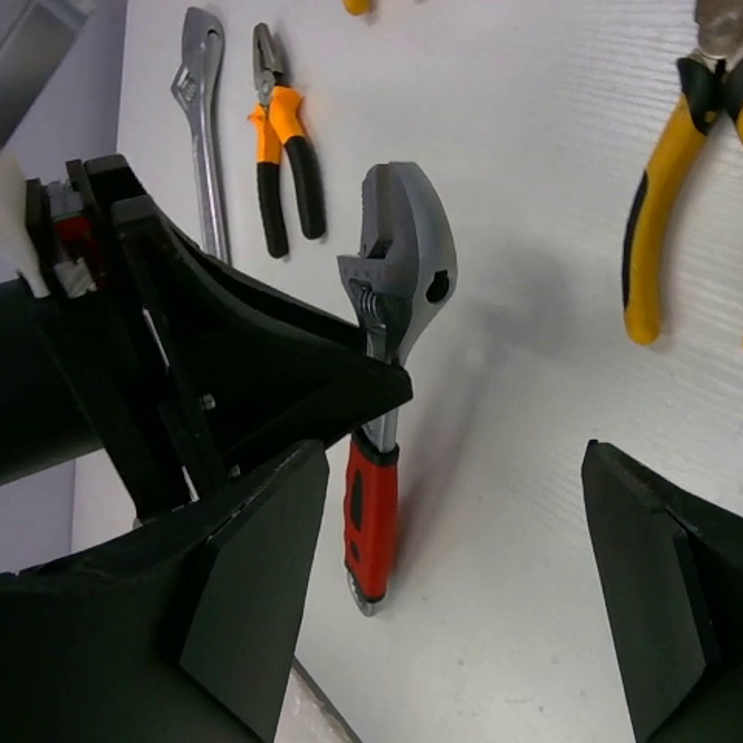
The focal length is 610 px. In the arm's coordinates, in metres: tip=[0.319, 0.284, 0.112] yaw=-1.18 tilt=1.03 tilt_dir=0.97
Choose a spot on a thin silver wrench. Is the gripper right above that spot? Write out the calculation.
Thin silver wrench: pixel (194, 89)
Spot straight below the gripper: (647, 413)
Offset right in the image: about -0.338 m
Offset up in the image: about 0.208 m
Image right, in the arm's axes = (cos(yaw), sin(yaw)) = (cos(-1.18), sin(-1.18)) = (0.381, -0.925)
Image up, in the arm's axes = (-sin(yaw), cos(yaw)) = (0.925, 0.381)
Move = offset right * image right + offset up * image up = -0.338 * (0.381, -0.925) + 0.208 * (0.925, 0.381) = (0.064, 0.392) m
New position = tip + move = (0.319, 0.284) + (0.064, 0.392) = (0.383, 0.676) m
Length of the move = sqrt(0.064^2 + 0.392^2) = 0.397 m
Lined up (within 0.02 m)? 0.397 >= 0.02, so no
